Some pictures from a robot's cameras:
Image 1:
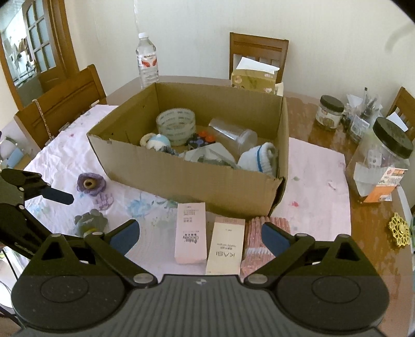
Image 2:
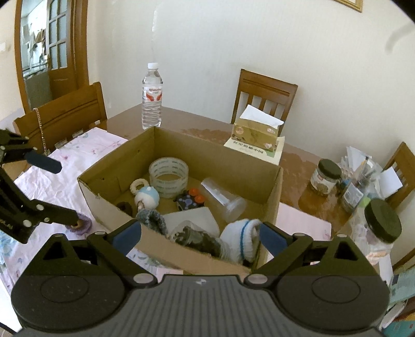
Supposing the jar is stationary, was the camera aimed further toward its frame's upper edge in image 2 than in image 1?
yes
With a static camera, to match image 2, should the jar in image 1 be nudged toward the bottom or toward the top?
toward the bottom
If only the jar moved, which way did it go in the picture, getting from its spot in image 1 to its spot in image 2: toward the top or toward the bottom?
toward the bottom
